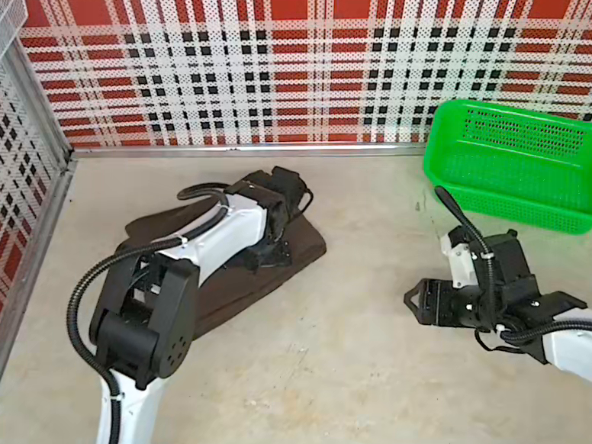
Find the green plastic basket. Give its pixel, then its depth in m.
(551, 170), 1.195 m
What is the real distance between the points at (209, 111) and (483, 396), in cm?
79.4
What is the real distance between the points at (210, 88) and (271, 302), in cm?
48.1
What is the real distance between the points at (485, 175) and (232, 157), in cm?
56.4
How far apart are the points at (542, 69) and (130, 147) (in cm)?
93.2
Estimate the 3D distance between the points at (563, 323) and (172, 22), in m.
0.837
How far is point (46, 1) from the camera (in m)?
1.011
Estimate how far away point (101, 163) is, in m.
1.251
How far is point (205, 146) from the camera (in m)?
1.305
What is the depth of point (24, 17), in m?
0.938
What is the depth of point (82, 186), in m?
1.194
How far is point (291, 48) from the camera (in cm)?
110.5
